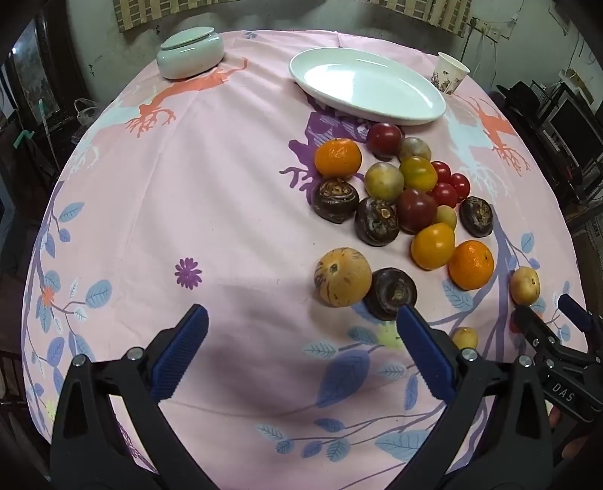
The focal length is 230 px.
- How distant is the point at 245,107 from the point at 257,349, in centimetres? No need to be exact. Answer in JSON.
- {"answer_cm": 29}
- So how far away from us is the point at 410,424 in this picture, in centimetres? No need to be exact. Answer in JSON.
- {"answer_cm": 13}
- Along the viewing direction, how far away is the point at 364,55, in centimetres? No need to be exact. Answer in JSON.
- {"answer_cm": 34}
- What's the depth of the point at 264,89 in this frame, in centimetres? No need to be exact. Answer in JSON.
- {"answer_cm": 29}
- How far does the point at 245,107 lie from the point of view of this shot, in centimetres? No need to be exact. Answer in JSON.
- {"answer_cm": 27}
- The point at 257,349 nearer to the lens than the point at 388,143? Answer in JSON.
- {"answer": true}
